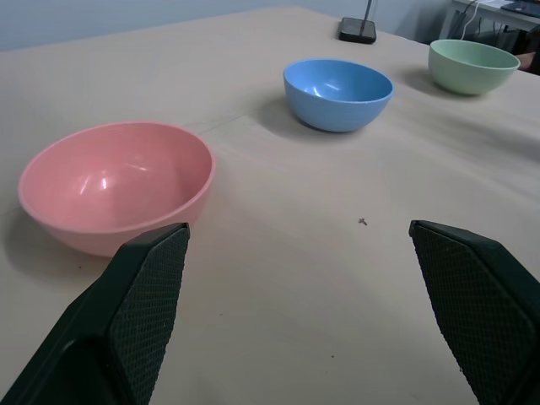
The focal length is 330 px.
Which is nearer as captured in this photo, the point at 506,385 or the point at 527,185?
the point at 506,385

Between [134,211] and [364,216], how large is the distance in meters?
0.202

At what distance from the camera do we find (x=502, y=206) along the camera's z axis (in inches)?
13.25

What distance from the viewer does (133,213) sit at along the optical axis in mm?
272

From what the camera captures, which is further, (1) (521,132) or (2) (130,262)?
(1) (521,132)

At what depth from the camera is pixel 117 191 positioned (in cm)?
28.7

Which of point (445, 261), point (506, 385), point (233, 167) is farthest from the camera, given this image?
point (233, 167)

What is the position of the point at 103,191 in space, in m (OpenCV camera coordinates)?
(-0.144, -0.011, 0.284)

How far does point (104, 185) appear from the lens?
0.942ft

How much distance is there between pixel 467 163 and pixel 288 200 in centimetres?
23.2

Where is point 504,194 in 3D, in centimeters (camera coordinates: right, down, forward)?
(25.0, -1.0, 35.1)

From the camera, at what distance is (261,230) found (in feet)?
0.932

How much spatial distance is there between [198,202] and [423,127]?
346 millimetres

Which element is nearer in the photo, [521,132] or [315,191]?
[315,191]

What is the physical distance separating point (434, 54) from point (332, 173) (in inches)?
13.00

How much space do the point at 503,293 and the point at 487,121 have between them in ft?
1.681

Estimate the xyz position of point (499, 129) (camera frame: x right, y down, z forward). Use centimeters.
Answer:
(32.1, -10.5, 45.9)

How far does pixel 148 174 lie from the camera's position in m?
0.302

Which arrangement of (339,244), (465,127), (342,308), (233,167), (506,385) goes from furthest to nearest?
(465,127) → (233,167) → (339,244) → (342,308) → (506,385)

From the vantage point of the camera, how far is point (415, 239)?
0.102 m

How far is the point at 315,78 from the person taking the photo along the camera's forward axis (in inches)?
18.09

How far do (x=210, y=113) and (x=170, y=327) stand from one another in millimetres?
389

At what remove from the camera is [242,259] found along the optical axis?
261 millimetres
